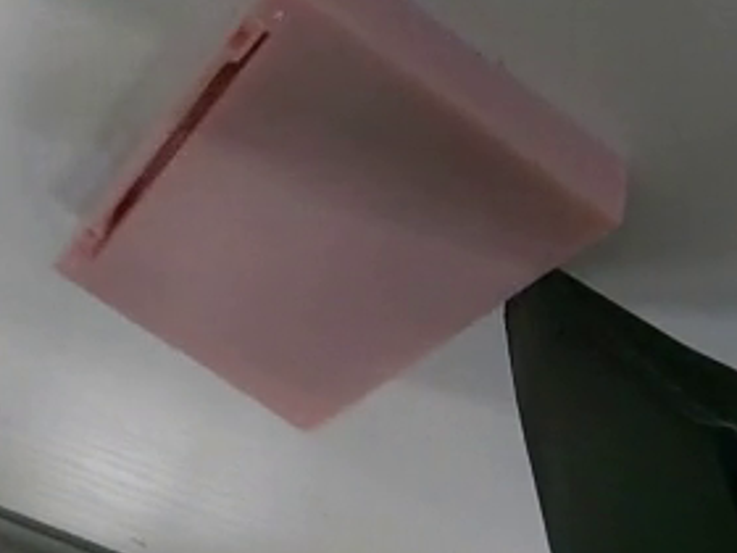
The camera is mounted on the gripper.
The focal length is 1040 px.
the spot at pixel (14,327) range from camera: 193 millimeters
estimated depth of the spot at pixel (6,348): 199 millimeters
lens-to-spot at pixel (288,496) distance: 209 millimeters
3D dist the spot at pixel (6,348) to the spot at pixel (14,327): 9 millimeters
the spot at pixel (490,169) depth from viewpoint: 125 millimeters
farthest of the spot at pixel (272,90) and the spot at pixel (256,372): The spot at pixel (256,372)
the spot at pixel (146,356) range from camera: 188 millimeters
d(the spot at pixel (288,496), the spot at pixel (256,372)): 51 millimeters
